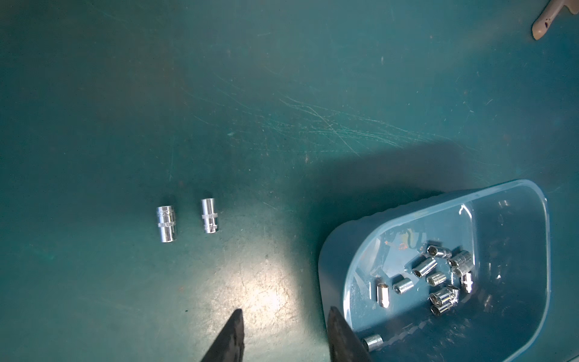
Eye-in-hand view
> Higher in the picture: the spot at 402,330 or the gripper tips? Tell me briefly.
The gripper tips are higher in the picture.
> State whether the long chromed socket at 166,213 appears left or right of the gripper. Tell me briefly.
To center on the long chromed socket at 166,213, the arm must translate left.
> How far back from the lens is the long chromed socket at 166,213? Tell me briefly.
The camera is separated from the long chromed socket at 166,213 by 0.148 m.
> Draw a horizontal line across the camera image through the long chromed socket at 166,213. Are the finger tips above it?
No.
